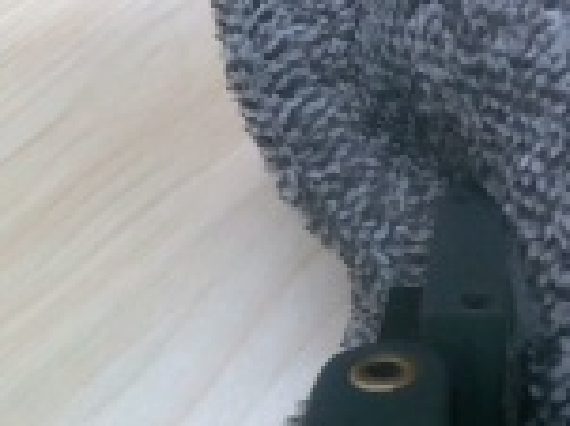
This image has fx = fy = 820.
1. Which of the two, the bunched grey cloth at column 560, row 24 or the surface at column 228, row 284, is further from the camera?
The surface at column 228, row 284, it's more distant.
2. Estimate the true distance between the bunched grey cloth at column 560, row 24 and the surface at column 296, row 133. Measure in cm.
Looks like 3.3 cm.
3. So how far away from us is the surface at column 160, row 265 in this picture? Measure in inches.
It's about 7.1 in away.
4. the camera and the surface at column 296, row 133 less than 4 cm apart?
Nope.
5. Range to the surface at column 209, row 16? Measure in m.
I'd estimate 0.203 m.
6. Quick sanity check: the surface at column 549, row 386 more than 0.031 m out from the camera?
Yep.
